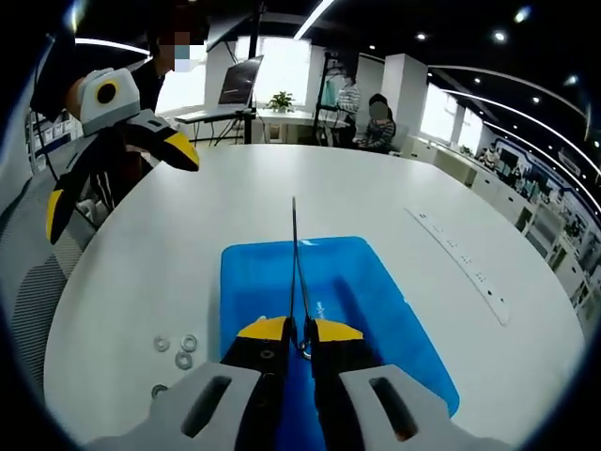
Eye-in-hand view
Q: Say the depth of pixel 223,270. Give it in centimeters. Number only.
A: 13.1
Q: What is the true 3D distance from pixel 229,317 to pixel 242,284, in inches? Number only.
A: 2.1
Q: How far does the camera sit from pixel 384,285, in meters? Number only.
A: 0.138
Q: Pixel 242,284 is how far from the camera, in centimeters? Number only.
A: 15.9
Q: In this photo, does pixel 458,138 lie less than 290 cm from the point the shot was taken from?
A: no
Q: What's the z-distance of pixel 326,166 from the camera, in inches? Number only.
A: 19.6
